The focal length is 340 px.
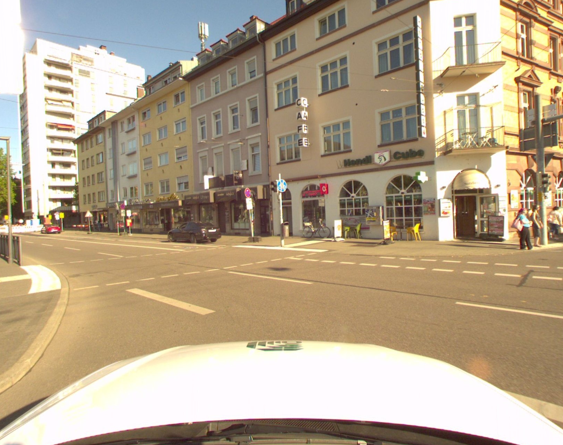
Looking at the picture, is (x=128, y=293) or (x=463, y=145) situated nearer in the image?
(x=128, y=293)

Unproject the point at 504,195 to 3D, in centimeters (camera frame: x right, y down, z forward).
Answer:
(1041, -127, 1622)

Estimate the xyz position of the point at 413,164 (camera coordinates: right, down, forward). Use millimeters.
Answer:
(6720, -2947, 17534)

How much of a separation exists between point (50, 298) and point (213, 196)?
21.4 m

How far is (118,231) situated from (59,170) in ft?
162

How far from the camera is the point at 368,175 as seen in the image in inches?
758

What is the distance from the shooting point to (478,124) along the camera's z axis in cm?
1624

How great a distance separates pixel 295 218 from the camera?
23.1 meters

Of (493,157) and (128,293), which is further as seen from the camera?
(493,157)

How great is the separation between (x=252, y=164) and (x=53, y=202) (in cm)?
6835

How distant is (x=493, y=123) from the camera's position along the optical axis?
1615 centimetres

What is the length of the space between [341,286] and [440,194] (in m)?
11.9

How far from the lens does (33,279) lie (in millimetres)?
8291

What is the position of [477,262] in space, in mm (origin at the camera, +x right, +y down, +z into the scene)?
(5438, 1092, 9677)

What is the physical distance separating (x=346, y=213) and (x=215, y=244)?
8.00 m

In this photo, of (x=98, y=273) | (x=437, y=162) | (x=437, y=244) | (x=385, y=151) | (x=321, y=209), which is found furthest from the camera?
(x=321, y=209)

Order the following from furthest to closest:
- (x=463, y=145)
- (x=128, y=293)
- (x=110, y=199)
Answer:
(x=110, y=199) > (x=463, y=145) > (x=128, y=293)

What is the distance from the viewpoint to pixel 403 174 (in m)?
18.0

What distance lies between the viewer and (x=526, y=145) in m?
15.3

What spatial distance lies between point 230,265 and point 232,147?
60.6ft

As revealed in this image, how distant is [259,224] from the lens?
1023 inches

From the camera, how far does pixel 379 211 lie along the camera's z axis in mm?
18497

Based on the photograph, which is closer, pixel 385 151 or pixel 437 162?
pixel 437 162
